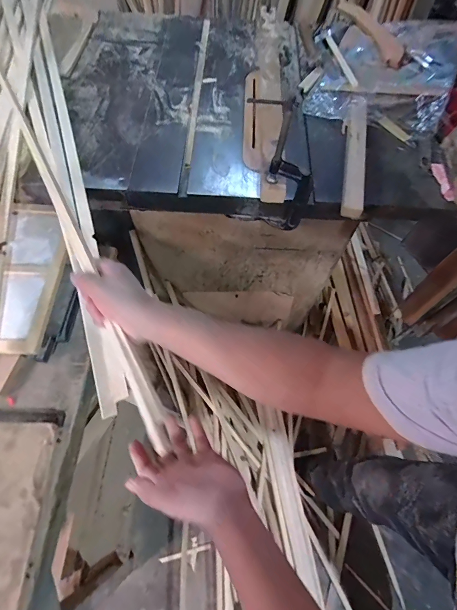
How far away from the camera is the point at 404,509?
0.60 m

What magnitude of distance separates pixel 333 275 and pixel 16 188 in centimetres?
112.3

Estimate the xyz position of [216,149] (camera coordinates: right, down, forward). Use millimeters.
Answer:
(-27, -354, 745)

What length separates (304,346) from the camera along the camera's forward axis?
401 mm

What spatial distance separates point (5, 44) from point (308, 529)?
1695 millimetres

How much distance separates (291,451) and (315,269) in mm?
619

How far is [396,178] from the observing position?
695mm

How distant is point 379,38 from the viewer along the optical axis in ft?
3.01

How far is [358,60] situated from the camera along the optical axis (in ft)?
2.92

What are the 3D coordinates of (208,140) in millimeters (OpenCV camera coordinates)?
(-46, -381, 758)

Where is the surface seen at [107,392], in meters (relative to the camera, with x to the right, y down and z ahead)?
(-0.179, 0.130, 0.487)

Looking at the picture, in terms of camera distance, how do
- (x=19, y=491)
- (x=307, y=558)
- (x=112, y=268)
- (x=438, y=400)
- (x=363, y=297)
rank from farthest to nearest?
(x=363, y=297) → (x=307, y=558) → (x=19, y=491) → (x=112, y=268) → (x=438, y=400)

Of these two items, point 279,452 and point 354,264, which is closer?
point 279,452

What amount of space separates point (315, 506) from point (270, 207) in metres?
1.03

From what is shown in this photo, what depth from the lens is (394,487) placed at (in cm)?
65.1

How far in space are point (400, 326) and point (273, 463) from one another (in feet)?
2.53

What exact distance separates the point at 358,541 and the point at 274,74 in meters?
1.47

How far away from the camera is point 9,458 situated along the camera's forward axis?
50.9 cm

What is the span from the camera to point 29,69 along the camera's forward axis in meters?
0.83

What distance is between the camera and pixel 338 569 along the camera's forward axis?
42.48 inches

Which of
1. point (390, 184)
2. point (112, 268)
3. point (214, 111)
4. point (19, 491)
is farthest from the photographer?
point (214, 111)

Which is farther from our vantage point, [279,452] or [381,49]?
[279,452]

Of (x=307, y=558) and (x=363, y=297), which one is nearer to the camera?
(x=307, y=558)
